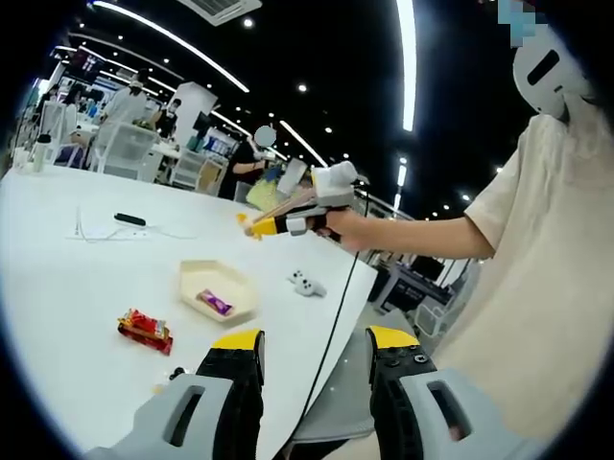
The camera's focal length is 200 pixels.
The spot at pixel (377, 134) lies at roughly 3.654 m from the camera.
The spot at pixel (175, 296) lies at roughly 0.340 m from the camera.
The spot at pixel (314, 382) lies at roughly 0.321 m from the camera.
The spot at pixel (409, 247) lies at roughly 0.334 m from the camera.
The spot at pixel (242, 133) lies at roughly 4.699 m from the camera.
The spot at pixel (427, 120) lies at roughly 2.348 m from the camera.
